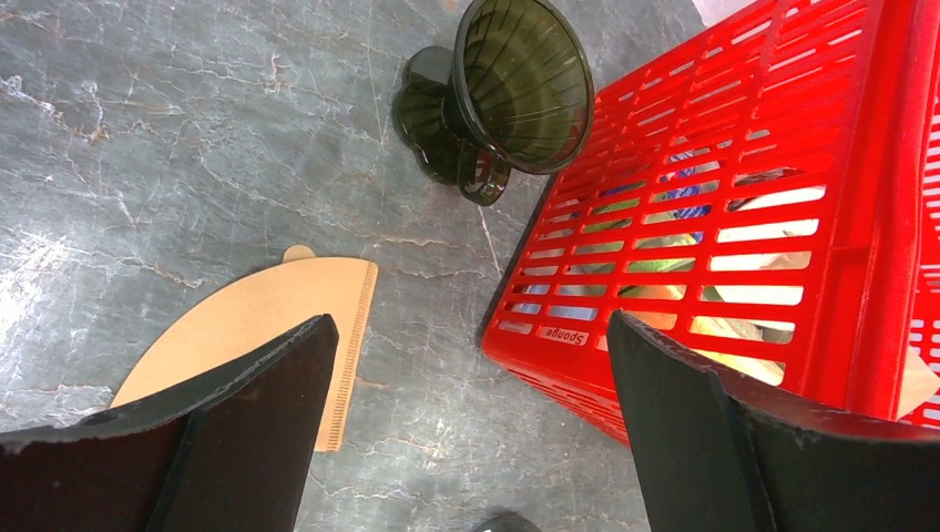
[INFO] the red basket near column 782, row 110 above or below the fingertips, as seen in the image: above
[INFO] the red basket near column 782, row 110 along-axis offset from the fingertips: 119 millimetres
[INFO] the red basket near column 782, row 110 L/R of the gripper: right
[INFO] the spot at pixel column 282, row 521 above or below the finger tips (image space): below
